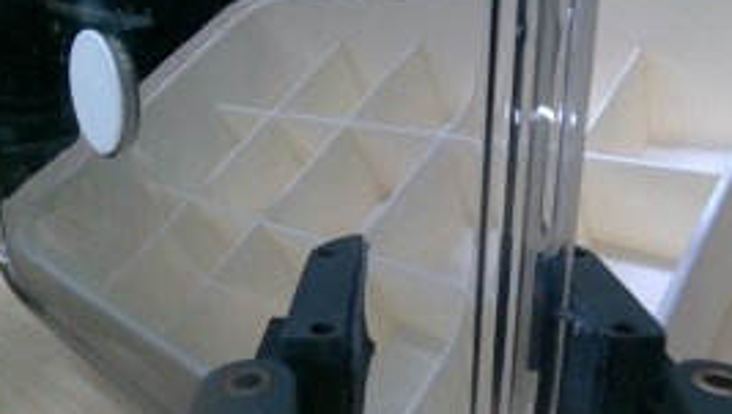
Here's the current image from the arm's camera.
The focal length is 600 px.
Input: Ranking the point at column 160, row 250 and the point at column 390, row 363 by distance from the camera, which comes out farther?
Output: The point at column 160, row 250
Input: Measure the point at column 390, row 363 to the point at column 160, row 250, straight line. A rough figure will do.
Output: 0.13 m
Input: Estimate depth: the point at column 623, row 163. A rough figure will do.
Output: 0.19 m
Input: distance camera the point at column 341, row 327
A rough figure will do.
Output: 0.08 m
